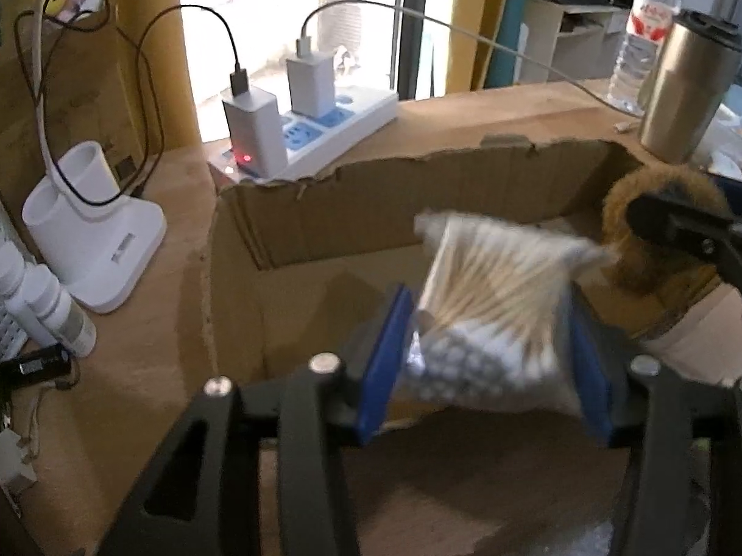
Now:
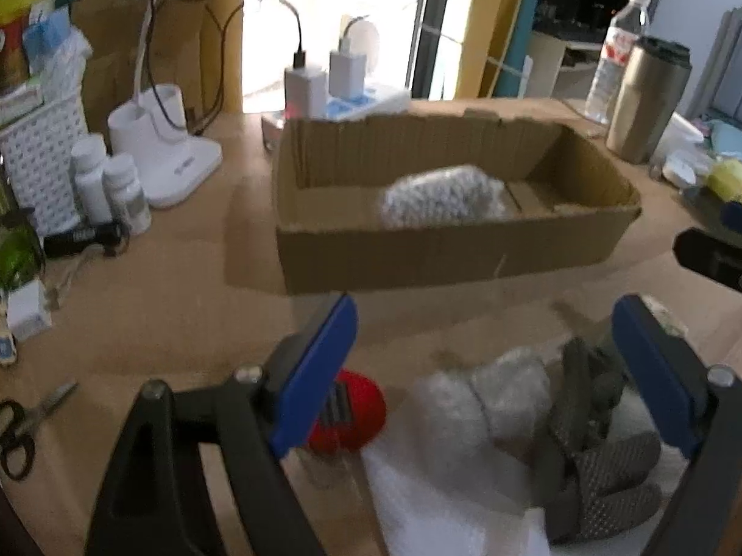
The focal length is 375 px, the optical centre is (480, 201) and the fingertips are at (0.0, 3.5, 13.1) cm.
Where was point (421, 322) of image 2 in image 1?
[455, 467]
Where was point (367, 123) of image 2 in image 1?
[337, 179]
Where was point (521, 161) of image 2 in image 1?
[557, 192]
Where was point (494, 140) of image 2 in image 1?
[524, 172]
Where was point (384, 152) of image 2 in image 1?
[369, 208]
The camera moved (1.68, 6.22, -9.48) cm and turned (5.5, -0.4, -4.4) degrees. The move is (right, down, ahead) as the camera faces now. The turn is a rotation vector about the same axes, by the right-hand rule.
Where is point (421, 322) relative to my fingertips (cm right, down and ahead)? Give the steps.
In image 1: (455, 467)
Lens distortion: too large to triangulate
Estimated depth ≈ 22.8 cm
Right of the camera ≈ -3.8 cm
Down from the camera ≈ 7.7 cm
Offset = (right, down, depth) − fingertips = (-3.8, 7.7, 22.8) − (0.0, 3.5, 13.1) = (-3.8, 4.2, 9.7) cm
Would closing now pinch that exact spot? no
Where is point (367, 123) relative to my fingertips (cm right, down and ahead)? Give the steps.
In image 1: (337, 179)
Lens distortion: small
Corrected for the turn = (337, 179) rotated by (-5.5, 0.4, 4.4) degrees = (341, 204)
Shift in y = 204 − 123 = 81 px
Pixels from centre = 204 − 201 = 3 px
Depth = (focal length × move down − pixels from centre × move ahead) ÷ shift = (375 × 6.22 − 3 × (-9.48)) ÷ 81 = (2332.5 − (-28.44)) ÷ 81 = 2360.94 ÷ 81 = 29.1 cm
Right of the camera ≈ -9.3 cm
Down from the camera ≈ -6.3 cm
Offset = (right, down, depth) − fingertips = (-9.3, -6.3, 29.1) − (0.0, 3.5, 13.1) = (-9.3, -9.8, 16.0) cm
Would closing now pinch that exact spot? no
